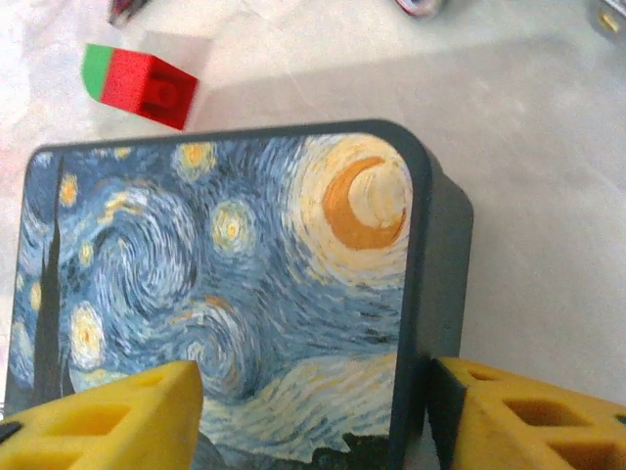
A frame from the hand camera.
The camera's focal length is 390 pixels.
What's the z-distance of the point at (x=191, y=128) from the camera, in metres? 0.223 m
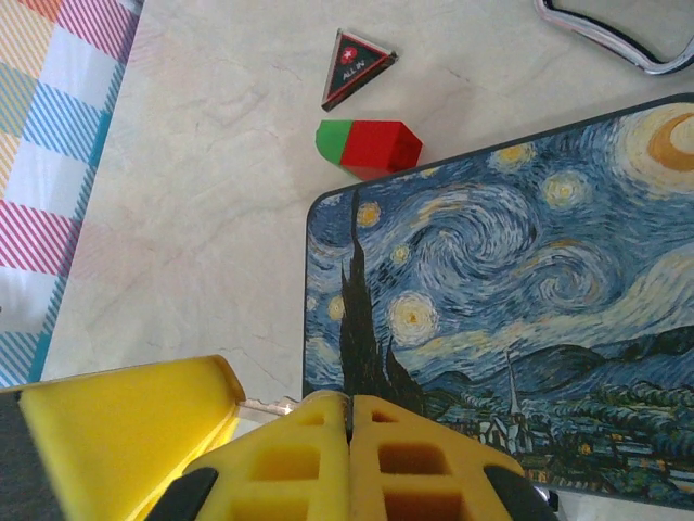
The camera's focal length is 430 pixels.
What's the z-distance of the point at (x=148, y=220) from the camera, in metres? 0.476 m
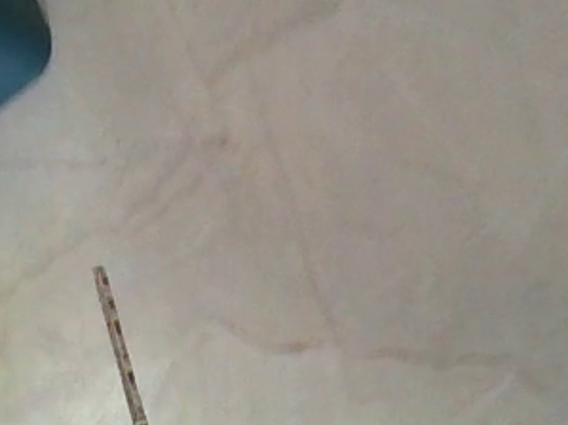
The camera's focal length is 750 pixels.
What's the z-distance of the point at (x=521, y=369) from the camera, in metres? 0.163 m
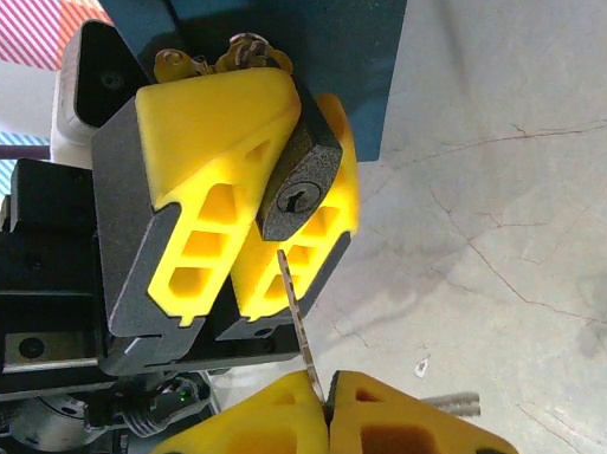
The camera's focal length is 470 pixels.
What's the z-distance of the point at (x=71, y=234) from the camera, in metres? 0.141 m
